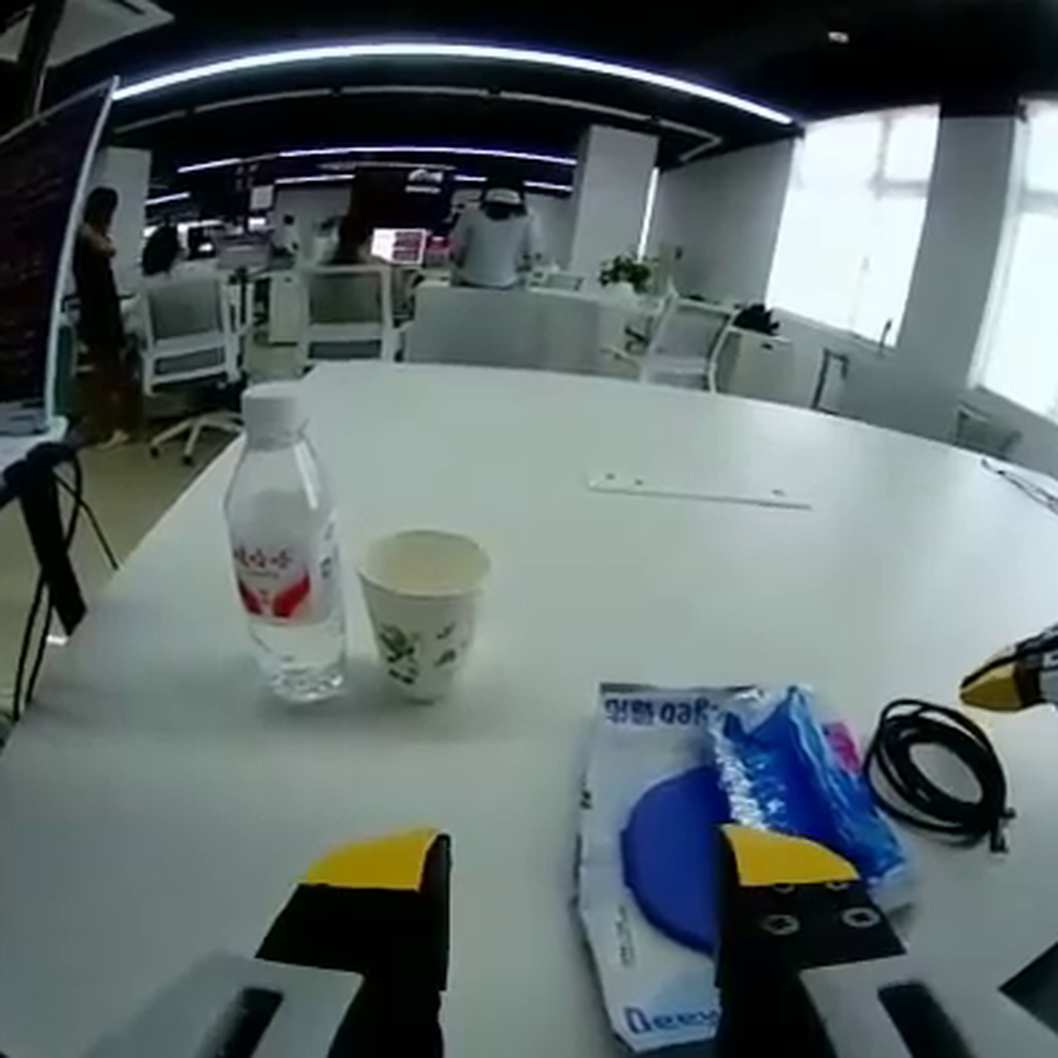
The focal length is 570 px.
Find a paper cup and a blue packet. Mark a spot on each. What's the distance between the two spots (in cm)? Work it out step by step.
Paper cup: pixel (418, 607), depth: about 27.8 cm
Blue packet: pixel (784, 779), depth: about 27.3 cm
Offset in the image plane: about 20.8 cm
Depth offset = 27.8 - 27.3 = 0.5 cm
Total distance = sqrt(offset in the image plane^2 + depth offset^2) = sqrt(20.8^2 + 0.5^2) = 20.8 cm
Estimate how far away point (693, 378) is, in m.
2.815
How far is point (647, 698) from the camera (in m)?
0.324
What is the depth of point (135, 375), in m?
2.440
